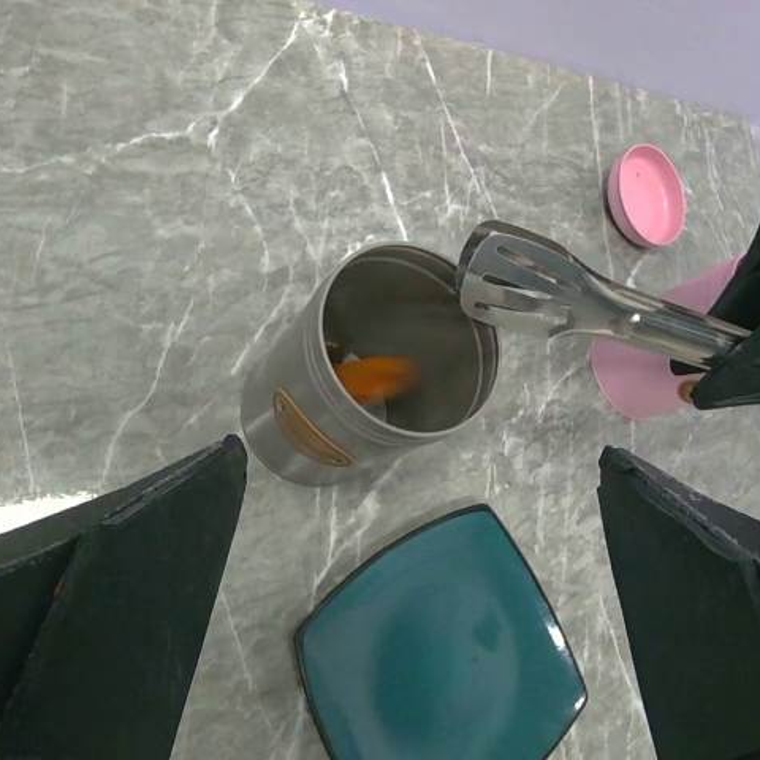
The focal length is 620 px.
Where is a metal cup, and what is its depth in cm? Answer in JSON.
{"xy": [388, 301], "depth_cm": 37.6}
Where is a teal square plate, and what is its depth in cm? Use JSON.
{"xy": [437, 656], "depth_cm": 41.8}
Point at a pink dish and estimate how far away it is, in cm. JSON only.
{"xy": [645, 193], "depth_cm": 69.9}
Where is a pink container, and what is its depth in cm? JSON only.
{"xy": [638, 383], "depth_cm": 55.9}
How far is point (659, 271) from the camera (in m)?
0.692
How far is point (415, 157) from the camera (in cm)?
55.7
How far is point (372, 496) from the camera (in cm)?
44.4
